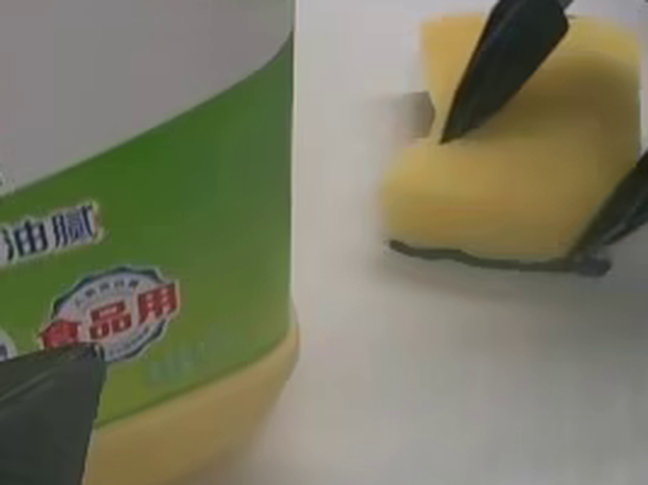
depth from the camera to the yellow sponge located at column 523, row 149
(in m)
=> 0.285 m
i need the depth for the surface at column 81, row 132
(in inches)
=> 5.5 in
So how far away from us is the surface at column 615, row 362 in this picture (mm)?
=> 245 mm
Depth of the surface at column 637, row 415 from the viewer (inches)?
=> 9.2 in
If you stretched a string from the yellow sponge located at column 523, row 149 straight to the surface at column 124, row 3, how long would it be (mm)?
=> 174 mm
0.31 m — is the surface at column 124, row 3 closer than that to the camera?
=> Yes
